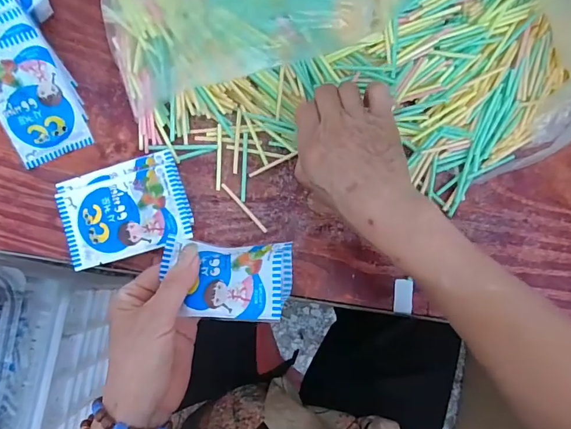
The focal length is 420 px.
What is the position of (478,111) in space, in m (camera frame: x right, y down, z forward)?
(0.185, -0.098, 0.418)

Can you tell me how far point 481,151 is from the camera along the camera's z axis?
415mm

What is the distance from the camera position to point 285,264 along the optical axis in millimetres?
296

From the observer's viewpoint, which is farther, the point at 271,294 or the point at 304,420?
the point at 304,420

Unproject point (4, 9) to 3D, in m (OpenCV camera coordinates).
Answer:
(-0.243, -0.177, 0.352)

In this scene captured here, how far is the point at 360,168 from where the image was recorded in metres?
0.33

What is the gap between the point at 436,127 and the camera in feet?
1.34

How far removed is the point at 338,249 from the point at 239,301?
0.466ft

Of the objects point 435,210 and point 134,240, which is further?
point 134,240

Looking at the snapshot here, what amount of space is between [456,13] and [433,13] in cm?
2.1

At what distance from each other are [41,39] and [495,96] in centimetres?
41.8

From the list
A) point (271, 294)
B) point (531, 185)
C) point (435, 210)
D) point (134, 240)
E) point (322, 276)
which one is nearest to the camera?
point (271, 294)

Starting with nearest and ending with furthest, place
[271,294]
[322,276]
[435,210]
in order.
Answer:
[271,294] → [435,210] → [322,276]

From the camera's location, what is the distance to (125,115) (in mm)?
394

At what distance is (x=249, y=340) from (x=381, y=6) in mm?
410

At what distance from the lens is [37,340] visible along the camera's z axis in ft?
1.78

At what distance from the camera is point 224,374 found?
51.8 centimetres

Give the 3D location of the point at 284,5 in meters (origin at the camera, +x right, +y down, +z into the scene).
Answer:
(-0.002, -0.185, 0.380)

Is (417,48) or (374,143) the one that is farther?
(417,48)

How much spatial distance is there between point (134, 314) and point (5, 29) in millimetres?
273

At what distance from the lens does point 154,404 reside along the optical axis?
0.28m

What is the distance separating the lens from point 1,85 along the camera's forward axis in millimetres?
352

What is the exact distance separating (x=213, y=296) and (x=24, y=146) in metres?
0.24
